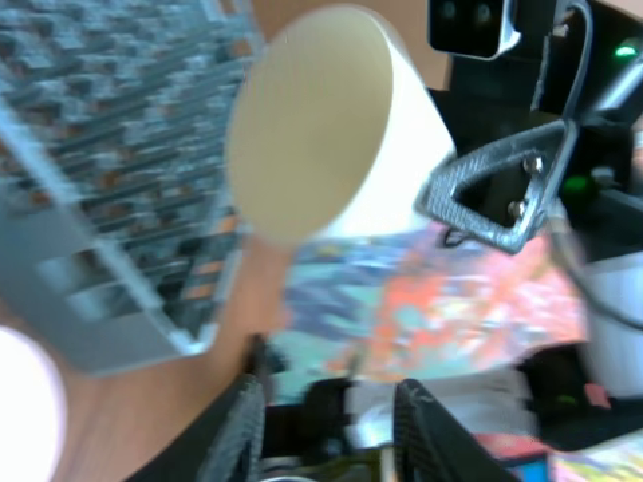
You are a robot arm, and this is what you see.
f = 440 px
the cup at (338, 135) depth along approach from the fingertips:
0.07 meters.
vertical error from the tool axis to the cup at (338, 135), wrist view:
Up 0.04 meters.
